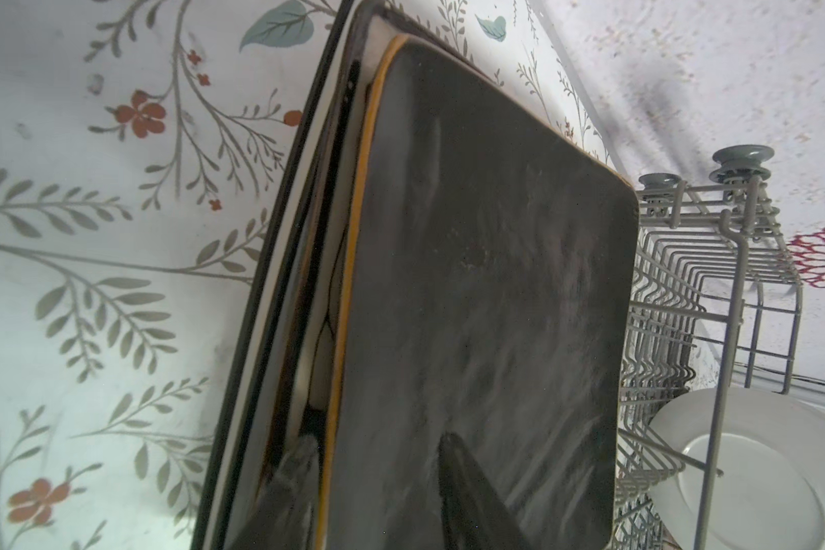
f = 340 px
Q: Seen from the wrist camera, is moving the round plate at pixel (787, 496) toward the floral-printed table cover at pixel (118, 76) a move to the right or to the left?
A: left
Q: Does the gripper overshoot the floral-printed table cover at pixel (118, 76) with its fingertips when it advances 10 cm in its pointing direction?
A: yes
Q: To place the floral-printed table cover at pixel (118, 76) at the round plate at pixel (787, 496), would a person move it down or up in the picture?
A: down
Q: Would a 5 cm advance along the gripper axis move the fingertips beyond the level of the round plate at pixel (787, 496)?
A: no
